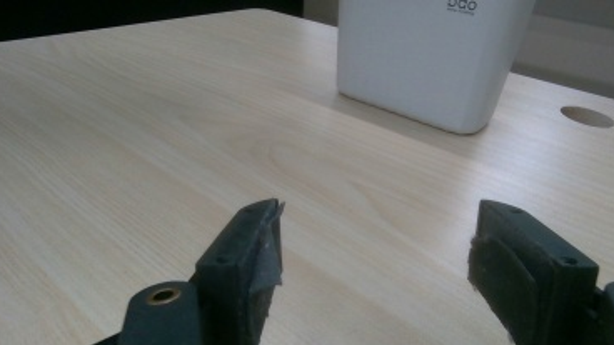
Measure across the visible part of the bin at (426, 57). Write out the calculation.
Physical size ≈ 14.3 cm
Opposite edges: (337, 67), (509, 67)
Apparent size = 509 - 337 = 172 px
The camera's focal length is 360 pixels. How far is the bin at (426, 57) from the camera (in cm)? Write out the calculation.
Depth = focal length · physical size / apparent size = 360 · 14.3 / 172 = 29.9 cm
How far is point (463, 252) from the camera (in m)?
0.193
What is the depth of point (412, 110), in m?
0.307
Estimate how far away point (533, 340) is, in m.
0.075
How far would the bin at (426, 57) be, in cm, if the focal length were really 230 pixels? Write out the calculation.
Depth = focal length · physical size / apparent size = 230 · 14.3 / 172 = 19.1 cm
